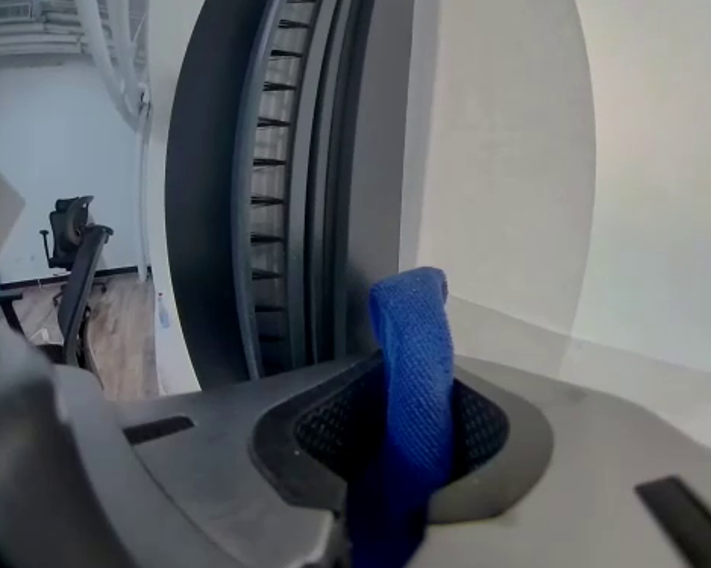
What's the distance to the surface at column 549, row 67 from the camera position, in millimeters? around 48 mm
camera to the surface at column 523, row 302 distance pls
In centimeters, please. around 8.8 cm
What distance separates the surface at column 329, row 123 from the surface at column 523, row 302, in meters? around 0.115 m
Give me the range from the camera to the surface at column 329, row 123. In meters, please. around 0.076 m
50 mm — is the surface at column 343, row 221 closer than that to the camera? no
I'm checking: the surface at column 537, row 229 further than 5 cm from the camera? yes
